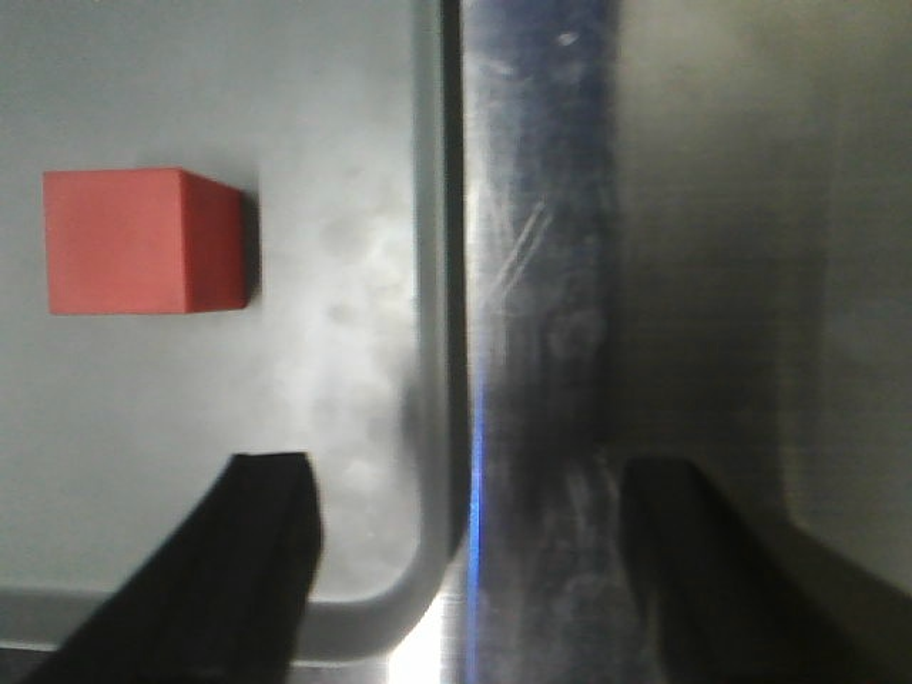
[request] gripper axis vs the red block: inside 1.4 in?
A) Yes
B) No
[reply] B
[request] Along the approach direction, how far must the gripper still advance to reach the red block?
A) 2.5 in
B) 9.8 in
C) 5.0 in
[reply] A
